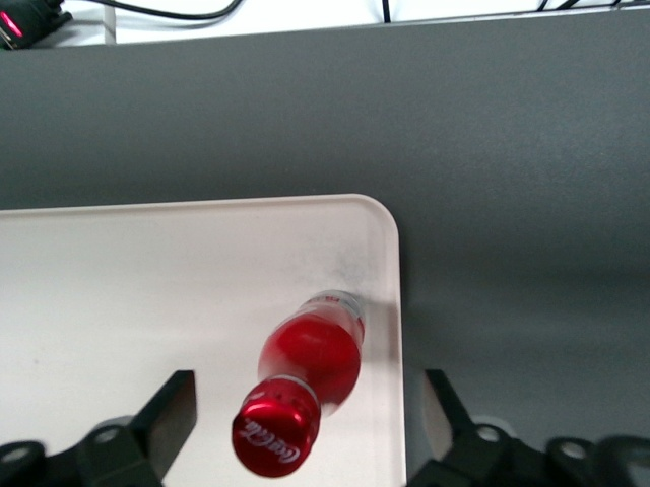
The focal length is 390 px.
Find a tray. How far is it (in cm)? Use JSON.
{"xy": [120, 296], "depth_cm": 32.1}
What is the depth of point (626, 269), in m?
0.286
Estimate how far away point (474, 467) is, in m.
0.081
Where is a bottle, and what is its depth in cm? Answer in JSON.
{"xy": [310, 359], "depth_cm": 17.0}
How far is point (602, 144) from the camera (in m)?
0.288
